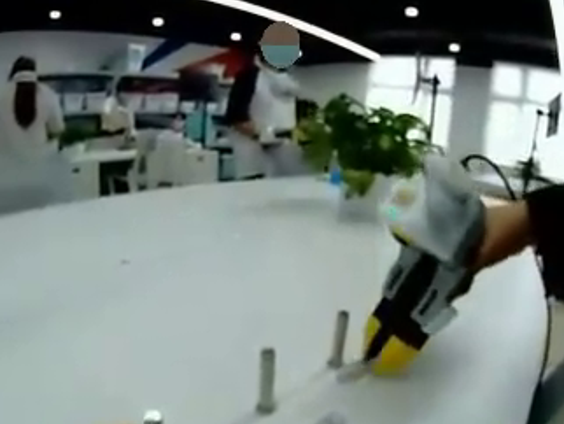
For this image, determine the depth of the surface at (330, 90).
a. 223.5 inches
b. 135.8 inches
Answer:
a. 223.5 inches
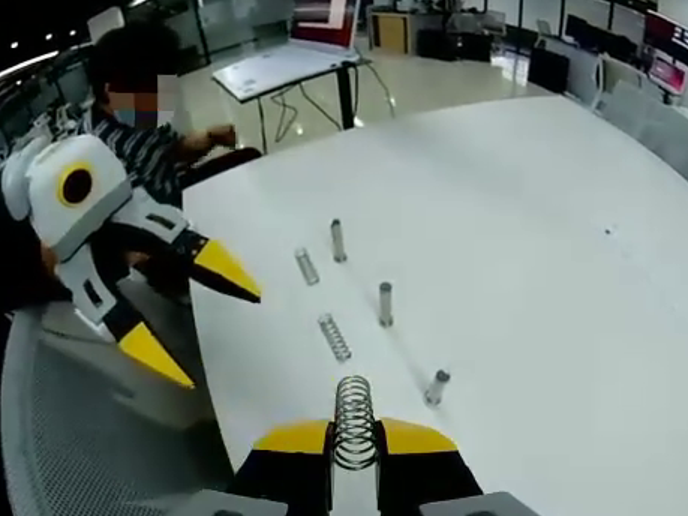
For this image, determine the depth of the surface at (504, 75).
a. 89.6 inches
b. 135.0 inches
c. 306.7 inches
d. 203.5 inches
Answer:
b. 135.0 inches
